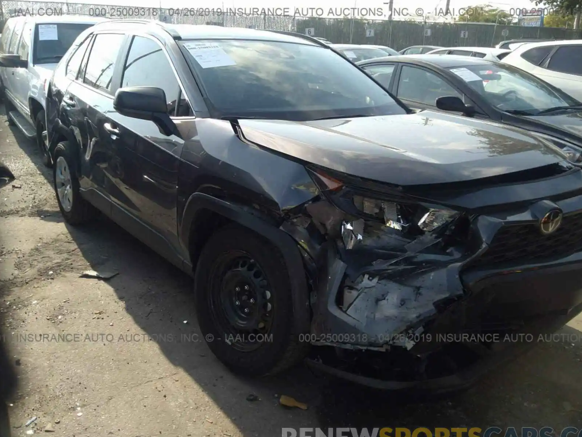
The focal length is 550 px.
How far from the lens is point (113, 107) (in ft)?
12.7

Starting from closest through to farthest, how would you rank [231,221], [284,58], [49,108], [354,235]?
1. [354,235]
2. [231,221]
3. [284,58]
4. [49,108]

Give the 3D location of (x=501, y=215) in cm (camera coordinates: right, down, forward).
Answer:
(89, -1, 232)

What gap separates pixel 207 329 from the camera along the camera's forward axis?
308 centimetres

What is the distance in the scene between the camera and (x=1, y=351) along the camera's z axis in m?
3.24

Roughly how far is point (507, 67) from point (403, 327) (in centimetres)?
529

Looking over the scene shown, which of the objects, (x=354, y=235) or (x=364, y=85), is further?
(x=364, y=85)

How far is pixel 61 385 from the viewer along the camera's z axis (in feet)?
9.72

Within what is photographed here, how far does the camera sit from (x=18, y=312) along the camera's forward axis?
3.68m

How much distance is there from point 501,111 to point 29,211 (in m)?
4.93

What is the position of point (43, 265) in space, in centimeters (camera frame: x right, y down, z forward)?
(-198, 38, 437)

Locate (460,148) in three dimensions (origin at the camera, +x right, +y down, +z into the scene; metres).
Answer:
(0.82, -0.34, 2.64)

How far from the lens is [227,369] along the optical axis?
10.1 feet

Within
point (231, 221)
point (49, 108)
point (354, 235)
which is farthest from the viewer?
point (49, 108)

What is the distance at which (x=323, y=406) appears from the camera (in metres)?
2.82

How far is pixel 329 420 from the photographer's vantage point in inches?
107

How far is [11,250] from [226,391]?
9.01 ft

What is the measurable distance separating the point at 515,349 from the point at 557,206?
26.5 inches

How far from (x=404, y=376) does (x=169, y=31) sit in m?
2.69

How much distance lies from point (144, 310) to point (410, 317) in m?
2.19

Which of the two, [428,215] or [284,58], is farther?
[284,58]

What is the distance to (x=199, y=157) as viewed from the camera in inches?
116

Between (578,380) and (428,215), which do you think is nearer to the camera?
(428,215)
